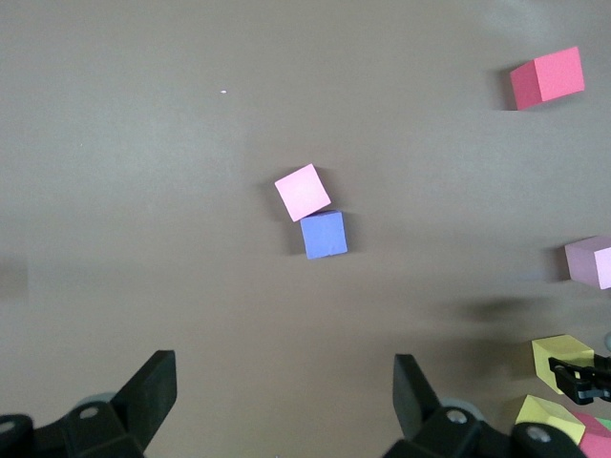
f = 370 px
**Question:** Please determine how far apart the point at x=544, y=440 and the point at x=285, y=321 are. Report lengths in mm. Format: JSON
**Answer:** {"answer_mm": 531}

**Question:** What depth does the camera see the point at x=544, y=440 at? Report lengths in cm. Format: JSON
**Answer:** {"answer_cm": 9.2}

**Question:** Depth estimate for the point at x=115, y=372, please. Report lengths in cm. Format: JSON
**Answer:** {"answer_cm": 61.5}

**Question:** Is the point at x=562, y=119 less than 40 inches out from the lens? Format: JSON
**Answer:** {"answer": true}

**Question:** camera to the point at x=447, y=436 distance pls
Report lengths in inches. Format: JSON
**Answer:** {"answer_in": 3.8}

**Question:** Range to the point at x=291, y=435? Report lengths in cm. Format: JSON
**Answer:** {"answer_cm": 63.3}

